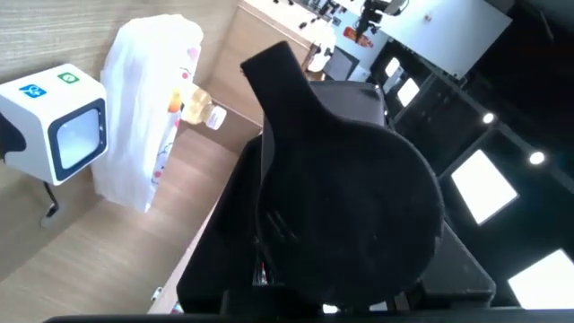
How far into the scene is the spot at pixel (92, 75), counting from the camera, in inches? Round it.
~16 in
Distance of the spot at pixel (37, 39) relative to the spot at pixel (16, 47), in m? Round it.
~0.02 m
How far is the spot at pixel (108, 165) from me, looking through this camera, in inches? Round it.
~20 in
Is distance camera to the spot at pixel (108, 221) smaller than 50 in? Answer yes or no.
yes
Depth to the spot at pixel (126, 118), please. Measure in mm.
~450 mm
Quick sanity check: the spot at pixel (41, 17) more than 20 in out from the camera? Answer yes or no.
no
